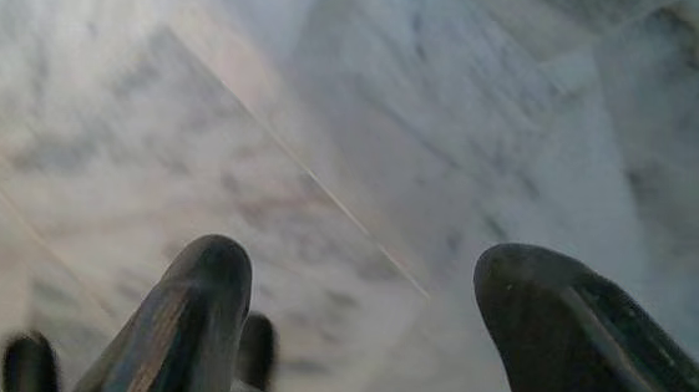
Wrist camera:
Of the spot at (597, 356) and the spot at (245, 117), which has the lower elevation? the spot at (245, 117)
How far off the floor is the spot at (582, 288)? about 57.2 centimeters
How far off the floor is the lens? about 64.5 centimeters
